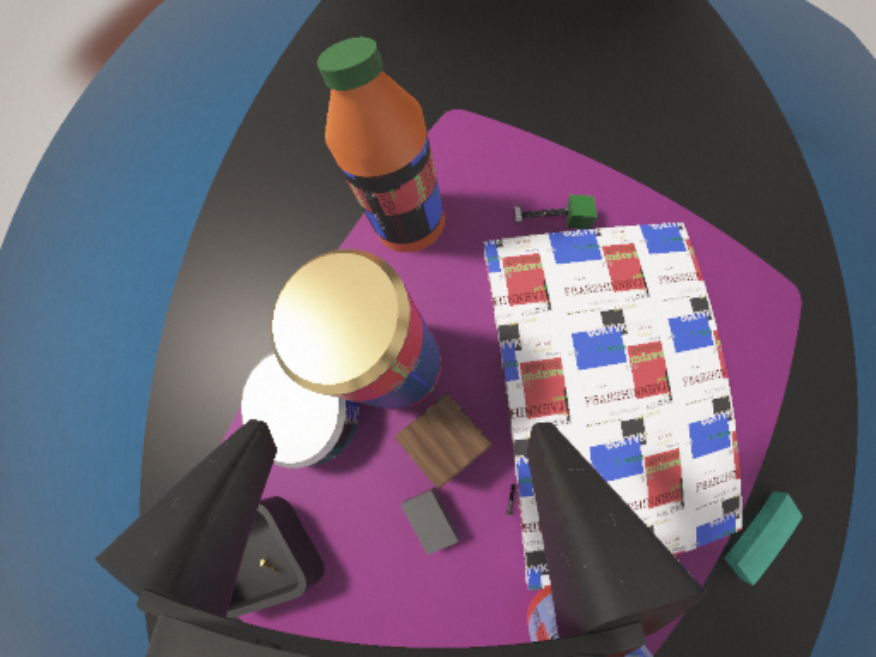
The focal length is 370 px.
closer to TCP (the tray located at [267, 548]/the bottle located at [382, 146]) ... The bottle.
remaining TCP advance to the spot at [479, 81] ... 0.341 metres.
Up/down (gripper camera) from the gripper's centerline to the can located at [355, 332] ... Up.
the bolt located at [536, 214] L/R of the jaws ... Right.
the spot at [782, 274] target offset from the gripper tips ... 0.340 metres right, then 0.015 metres up, then 0.155 metres forward.
